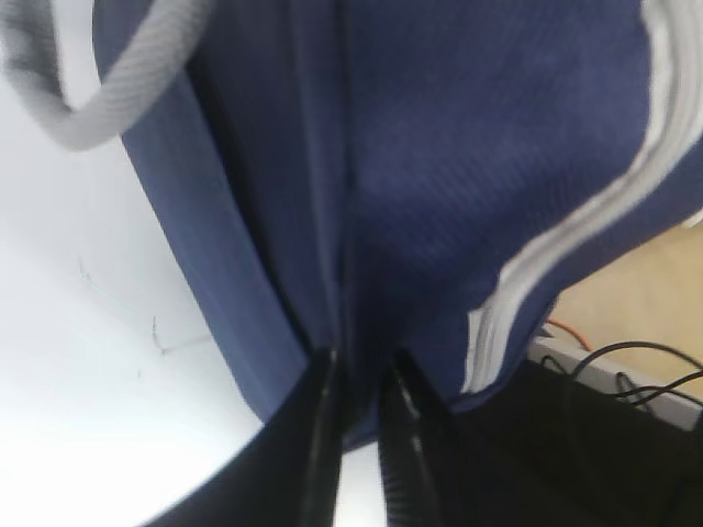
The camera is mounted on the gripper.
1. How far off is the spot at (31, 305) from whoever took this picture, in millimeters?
It's about 305 millimeters away.
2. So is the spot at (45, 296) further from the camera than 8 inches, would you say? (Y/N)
Y.
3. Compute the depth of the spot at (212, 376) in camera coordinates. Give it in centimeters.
32.2 centimeters from the camera.
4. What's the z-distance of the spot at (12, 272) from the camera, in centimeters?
Approximately 30.5 centimeters.
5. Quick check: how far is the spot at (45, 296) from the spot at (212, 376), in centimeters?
It comes to 10.3 centimeters.
